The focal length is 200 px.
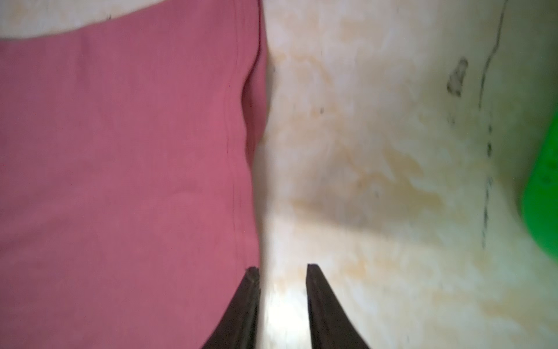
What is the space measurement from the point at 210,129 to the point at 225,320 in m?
0.116

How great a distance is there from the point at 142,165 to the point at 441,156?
0.214 meters

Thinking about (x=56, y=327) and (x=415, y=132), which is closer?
(x=415, y=132)

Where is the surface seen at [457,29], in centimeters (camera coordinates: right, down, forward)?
(11.0, -8.3, 12.2)

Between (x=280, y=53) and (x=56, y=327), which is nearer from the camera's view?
(x=280, y=53)

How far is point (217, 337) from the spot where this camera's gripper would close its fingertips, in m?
0.041

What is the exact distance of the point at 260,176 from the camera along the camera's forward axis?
0.141m

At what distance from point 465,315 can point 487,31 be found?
0.545 feet

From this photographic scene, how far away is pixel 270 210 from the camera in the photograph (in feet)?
0.460

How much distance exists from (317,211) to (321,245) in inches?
0.87

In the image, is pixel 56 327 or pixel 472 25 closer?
pixel 472 25

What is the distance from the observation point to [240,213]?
0.143 m

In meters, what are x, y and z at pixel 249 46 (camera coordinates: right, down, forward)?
(-0.023, -0.083, 0.141)

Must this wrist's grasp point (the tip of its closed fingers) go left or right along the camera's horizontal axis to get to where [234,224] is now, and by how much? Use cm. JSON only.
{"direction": "left", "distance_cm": 3.4}

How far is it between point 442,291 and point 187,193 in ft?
0.607

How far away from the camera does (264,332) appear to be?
0.142 m

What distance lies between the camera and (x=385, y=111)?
0.422 feet

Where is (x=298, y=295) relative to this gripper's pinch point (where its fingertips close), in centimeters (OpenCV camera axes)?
(1.3, 3.3, 4.4)

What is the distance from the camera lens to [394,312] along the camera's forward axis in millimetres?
129

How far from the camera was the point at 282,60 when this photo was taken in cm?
13.8

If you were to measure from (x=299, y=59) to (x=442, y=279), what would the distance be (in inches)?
6.50

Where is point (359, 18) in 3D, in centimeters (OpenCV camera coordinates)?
(5.2, -9.5, 13.0)

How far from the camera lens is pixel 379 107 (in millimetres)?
129

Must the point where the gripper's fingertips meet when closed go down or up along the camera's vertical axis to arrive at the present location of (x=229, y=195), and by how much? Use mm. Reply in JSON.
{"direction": "up", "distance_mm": 33}

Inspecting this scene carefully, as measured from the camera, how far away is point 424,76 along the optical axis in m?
0.125
